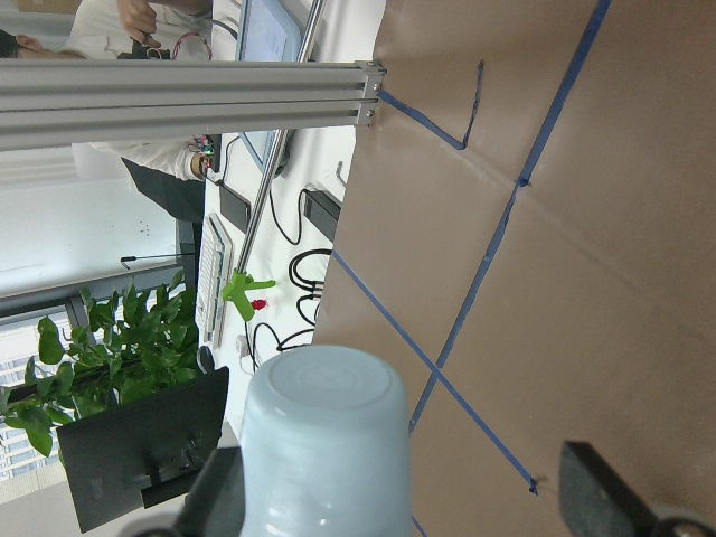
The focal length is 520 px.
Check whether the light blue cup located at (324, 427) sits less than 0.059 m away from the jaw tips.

Yep

